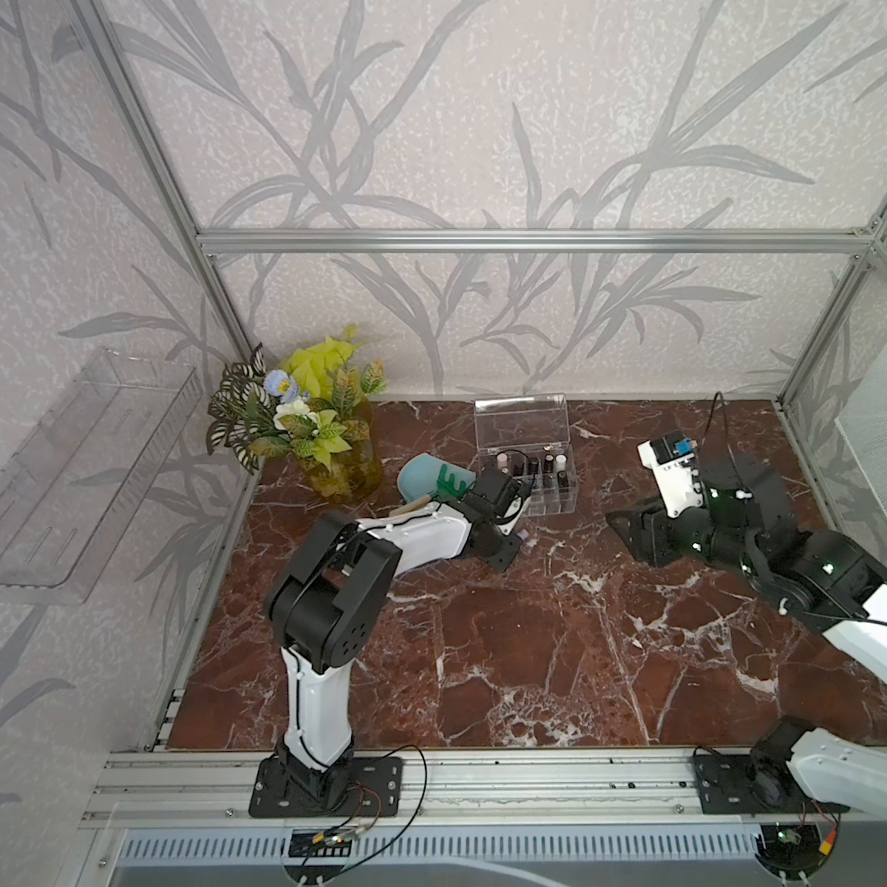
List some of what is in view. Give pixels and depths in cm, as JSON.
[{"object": "artificial flowers in yellow vase", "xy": [312, 407], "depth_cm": 89.8}, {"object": "clear acrylic lipstick organizer", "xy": [535, 427], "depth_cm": 118.3}, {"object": "green toy rake", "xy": [446, 485], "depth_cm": 106.9}, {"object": "teal toy shovel", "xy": [420, 474], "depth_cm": 109.0}, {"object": "aluminium front rail", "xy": [130, 786], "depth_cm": 76.7}]
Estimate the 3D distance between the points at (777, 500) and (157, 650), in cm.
95.3
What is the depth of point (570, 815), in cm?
73.6
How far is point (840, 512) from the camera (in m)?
1.092
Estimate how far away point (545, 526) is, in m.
1.022
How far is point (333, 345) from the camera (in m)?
0.929
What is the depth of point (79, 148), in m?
0.728
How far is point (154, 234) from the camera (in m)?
0.883
